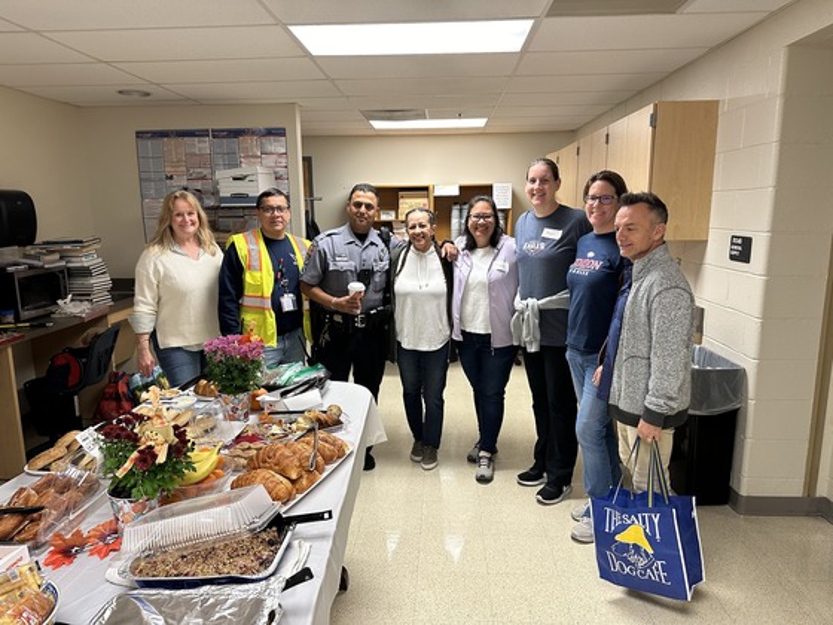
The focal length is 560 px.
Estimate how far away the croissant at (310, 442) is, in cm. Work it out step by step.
Opposite edges: (303, 436), (339, 457)
Actual size ≈ 12.1 cm
Size in the image = √((339 - 303)² + (457 - 436)²) = 42 px
Depth = focal length · actual size / size in the image = 560 · 12.1 / 42 = 161.3 cm
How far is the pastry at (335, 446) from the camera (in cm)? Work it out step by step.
Opposite edges: (318, 445), (348, 445)
Actual size ≈ 9.0 cm
Size in the image = 348 - 318 = 30 px
Depth = focal length · actual size / size in the image = 560 · 9.0 / 30 = 168.0 cm
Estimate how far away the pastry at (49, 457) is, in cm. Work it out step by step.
Opposite edges: (28, 469), (63, 447)
Actual size ≈ 11.7 cm
Size in the image = √((63 - 28)² + (469 - 447)²) = 41 px
Depth = focal length · actual size / size in the image = 560 · 11.7 / 41 = 159.8 cm
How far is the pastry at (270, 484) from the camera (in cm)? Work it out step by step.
Opposite edges: (236, 477), (296, 494)
Actual size ≈ 15.7 cm
Size in the image = √((296 - 236)² + (494 - 477)²) = 62 px
Depth = focal length · actual size / size in the image = 560 · 15.7 / 62 = 141.8 cm
